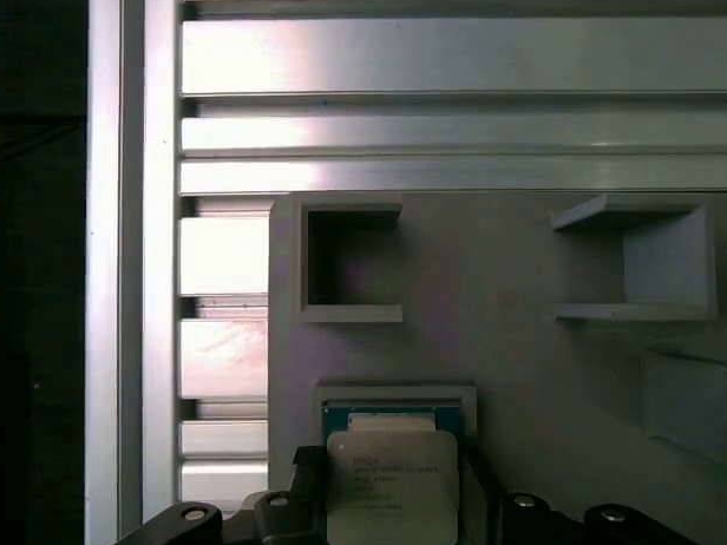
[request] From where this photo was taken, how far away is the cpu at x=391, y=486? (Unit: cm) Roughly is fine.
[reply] 15 cm
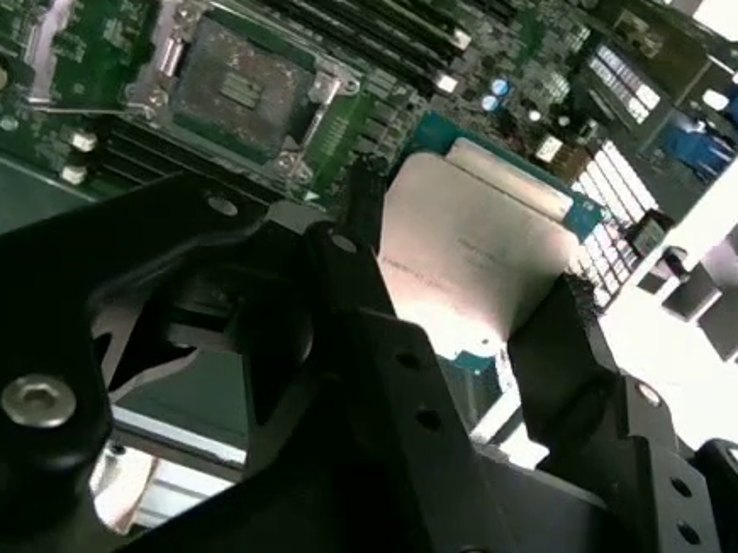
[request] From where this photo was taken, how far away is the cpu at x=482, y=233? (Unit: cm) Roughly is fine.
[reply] 14 cm
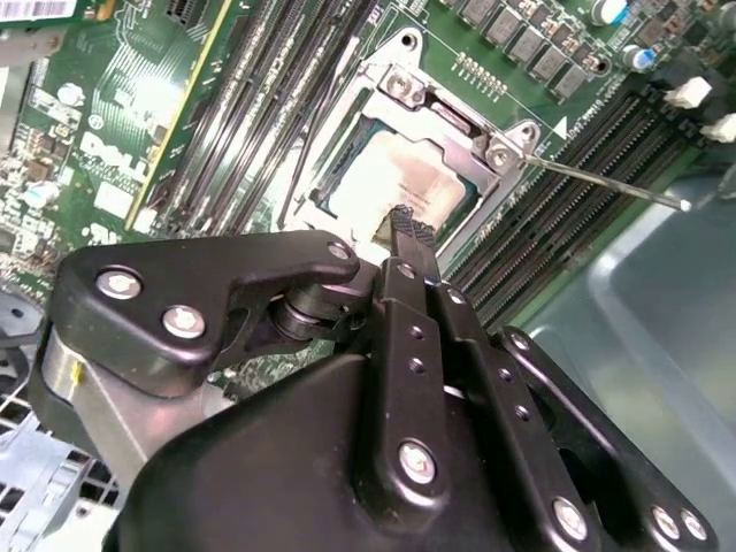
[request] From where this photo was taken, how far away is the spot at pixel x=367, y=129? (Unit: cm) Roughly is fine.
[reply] 17 cm
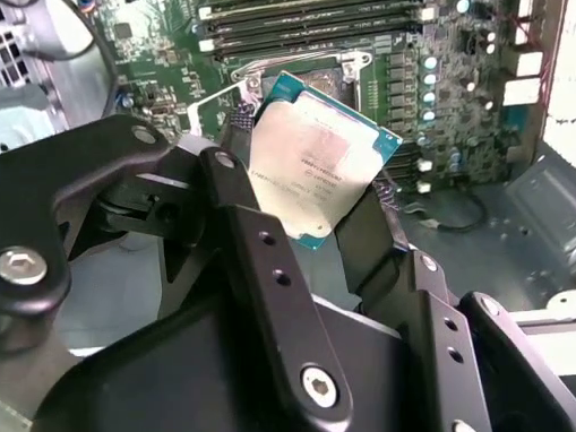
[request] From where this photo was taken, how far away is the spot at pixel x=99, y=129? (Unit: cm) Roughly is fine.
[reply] 10 cm
